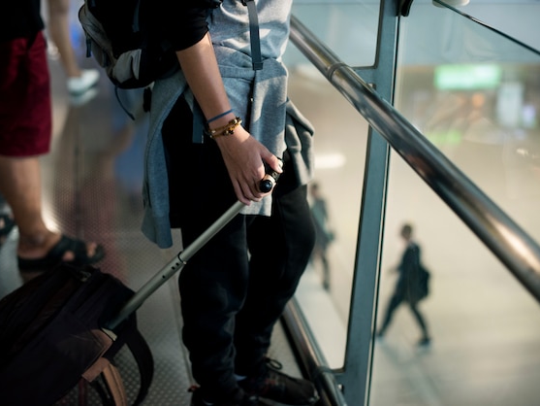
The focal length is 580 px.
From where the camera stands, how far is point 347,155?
3310mm

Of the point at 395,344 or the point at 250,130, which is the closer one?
the point at 250,130

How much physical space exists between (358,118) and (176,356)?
1077 millimetres

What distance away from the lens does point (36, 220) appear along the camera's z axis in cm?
222

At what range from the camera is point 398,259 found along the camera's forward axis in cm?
174

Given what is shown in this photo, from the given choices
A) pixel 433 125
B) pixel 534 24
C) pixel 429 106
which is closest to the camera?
pixel 534 24

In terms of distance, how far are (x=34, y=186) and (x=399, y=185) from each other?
1.98m

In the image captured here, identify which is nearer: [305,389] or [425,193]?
[305,389]

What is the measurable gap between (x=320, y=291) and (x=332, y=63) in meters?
1.38

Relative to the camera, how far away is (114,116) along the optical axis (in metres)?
3.78

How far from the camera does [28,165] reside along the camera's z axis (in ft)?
7.06

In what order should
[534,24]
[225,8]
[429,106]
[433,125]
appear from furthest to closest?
[429,106] > [433,125] > [534,24] > [225,8]

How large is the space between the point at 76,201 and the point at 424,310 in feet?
5.49

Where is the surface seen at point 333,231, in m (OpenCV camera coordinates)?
(0.32, 0.14, 2.92)

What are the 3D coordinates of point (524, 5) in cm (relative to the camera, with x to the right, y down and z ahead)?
(62, -48, 144)

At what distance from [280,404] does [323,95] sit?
1644mm

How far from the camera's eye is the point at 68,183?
289 centimetres

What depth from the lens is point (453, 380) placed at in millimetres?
2432

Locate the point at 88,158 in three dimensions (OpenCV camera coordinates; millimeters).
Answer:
(-980, -239, 3148)

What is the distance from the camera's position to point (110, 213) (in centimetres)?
266

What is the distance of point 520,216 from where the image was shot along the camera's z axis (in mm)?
1666

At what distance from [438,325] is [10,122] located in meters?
2.32

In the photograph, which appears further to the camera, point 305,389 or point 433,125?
point 433,125
